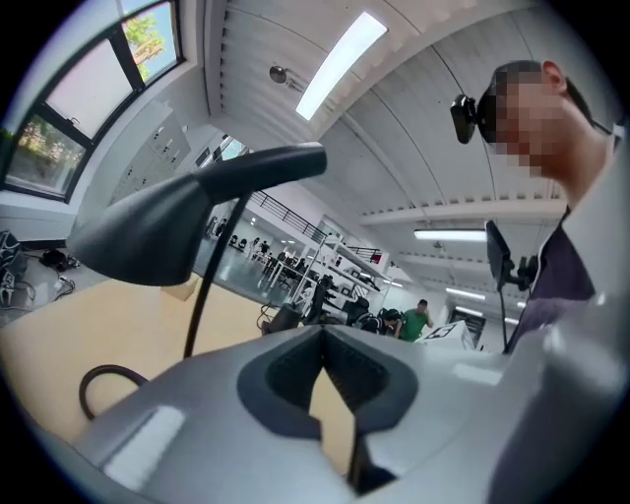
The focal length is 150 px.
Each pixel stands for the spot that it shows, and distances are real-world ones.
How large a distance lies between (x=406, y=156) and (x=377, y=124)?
514mm

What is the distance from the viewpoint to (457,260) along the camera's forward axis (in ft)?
9.082

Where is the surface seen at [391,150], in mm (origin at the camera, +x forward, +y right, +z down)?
(1503, 879, -1240)

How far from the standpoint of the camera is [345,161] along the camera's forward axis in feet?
6.758

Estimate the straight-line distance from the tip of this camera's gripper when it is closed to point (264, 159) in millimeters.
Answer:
171

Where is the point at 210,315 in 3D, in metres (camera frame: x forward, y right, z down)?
(0.513, -0.456, 0.268)

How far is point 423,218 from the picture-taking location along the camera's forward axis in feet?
6.711

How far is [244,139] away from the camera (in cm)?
211.2

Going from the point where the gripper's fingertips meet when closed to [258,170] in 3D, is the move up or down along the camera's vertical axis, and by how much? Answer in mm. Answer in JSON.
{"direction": "up", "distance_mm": 140}

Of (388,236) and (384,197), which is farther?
(388,236)

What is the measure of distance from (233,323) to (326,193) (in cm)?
289.0

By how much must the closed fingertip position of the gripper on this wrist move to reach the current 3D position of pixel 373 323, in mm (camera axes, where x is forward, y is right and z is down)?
(1900, 799, 1015)

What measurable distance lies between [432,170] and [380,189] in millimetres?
916

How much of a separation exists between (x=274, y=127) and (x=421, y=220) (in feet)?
9.793

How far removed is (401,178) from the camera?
1787 mm

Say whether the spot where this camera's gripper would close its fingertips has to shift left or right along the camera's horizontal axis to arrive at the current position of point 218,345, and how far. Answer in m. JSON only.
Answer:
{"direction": "left", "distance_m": 0.342}

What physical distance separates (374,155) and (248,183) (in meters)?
2.134

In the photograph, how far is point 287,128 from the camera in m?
1.848

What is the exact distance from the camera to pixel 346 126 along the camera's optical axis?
4.819ft

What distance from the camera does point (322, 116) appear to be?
4.809ft

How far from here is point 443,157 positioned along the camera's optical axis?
3.910 feet

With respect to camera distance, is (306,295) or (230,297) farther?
(306,295)

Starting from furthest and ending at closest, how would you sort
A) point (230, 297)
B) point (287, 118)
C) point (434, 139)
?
point (287, 118) > point (434, 139) > point (230, 297)

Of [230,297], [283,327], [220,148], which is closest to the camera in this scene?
[283,327]

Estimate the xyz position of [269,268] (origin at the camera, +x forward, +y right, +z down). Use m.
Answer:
(5.101, -1.769, 0.596)

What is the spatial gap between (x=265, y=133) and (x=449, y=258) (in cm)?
472.5
